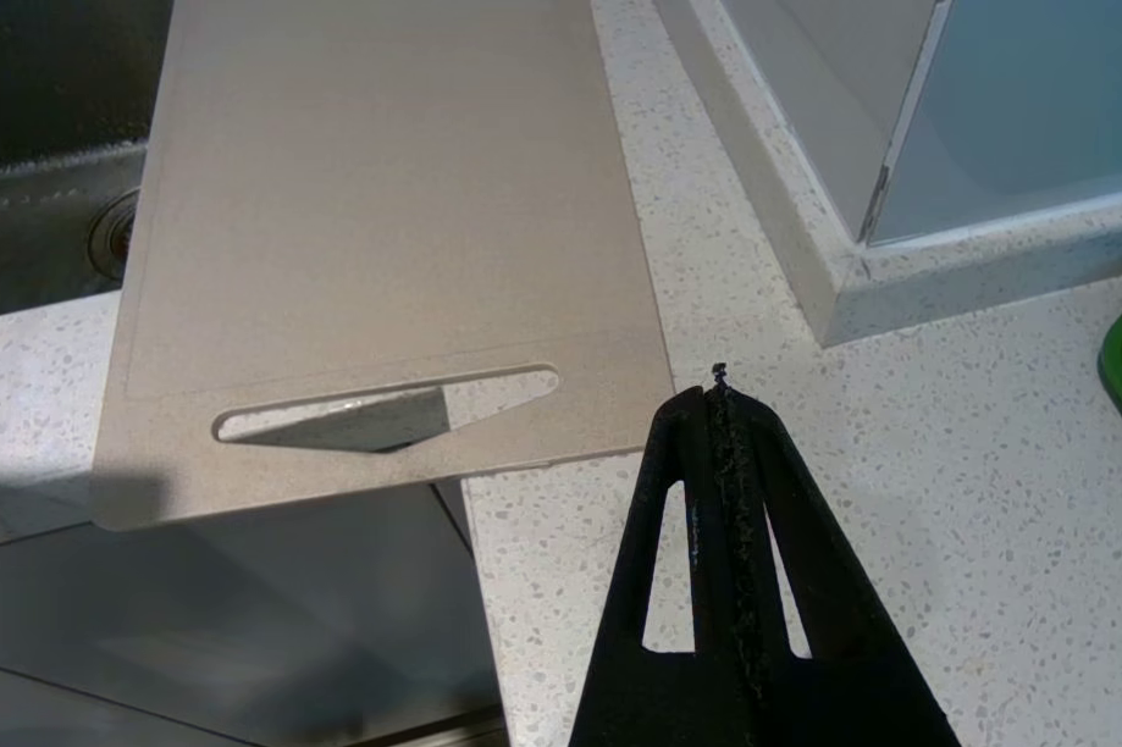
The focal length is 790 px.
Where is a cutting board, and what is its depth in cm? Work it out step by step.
Pixel: (388, 236)
Endpoints: (128, 268), (628, 191)
Apparent span = sqrt((628 - 128)**2 + (268 - 191)**2) = 506 px
True span ~ 26.6 cm
Depth = focal length * true span / apparent span = 790 * 26.6 / 506 = 41.5 cm
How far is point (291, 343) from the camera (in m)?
0.379
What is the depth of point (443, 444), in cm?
34.3
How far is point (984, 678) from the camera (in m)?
0.279
